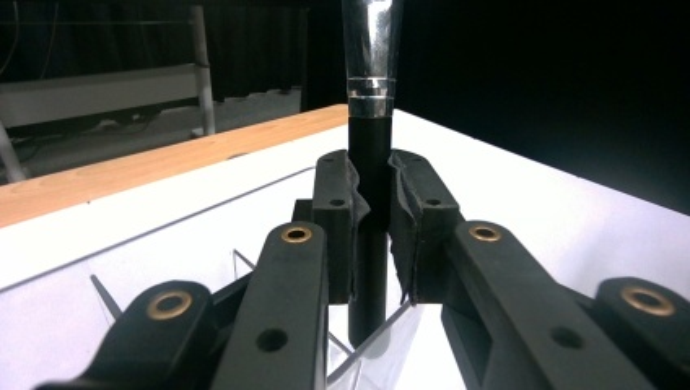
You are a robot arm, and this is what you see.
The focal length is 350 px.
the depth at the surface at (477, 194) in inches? 13.5 inches
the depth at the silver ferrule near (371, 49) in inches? 3.2 inches
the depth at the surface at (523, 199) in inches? 13.6 inches
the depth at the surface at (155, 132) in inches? 72.2 inches
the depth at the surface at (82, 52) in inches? 60.5 inches
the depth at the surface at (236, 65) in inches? 85.6 inches
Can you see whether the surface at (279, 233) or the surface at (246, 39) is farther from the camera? The surface at (246, 39)
